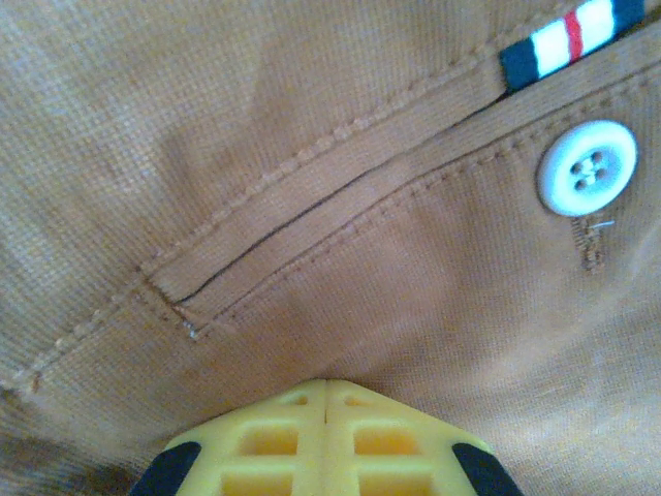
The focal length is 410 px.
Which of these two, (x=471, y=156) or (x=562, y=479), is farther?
(x=562, y=479)

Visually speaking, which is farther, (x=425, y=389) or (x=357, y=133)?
(x=425, y=389)

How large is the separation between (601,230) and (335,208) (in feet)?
0.176

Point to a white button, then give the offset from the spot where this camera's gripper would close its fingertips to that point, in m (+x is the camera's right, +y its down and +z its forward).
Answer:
(586, 168), offset (0.045, -0.049, -0.023)

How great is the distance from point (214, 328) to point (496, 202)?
2.07 inches

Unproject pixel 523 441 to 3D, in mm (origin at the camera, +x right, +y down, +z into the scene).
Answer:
(49, 47, 100)

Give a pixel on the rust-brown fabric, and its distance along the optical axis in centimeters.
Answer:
(311, 155), 6.0 centimeters

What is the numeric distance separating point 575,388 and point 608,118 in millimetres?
65

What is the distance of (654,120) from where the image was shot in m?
0.068

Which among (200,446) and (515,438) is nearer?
(200,446)

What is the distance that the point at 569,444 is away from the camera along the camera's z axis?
0.103 meters

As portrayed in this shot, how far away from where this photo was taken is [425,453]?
0.062 meters

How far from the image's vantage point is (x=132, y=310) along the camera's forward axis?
6.3cm

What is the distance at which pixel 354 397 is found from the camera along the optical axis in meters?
0.082

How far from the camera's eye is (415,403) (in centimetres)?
9.0

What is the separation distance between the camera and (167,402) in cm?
7.1

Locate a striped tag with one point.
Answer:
[567,35]

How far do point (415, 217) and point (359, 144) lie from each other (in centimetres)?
1.7

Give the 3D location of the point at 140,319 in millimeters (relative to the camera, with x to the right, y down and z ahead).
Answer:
(-29, 11, 64)

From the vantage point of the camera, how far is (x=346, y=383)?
0.281 feet
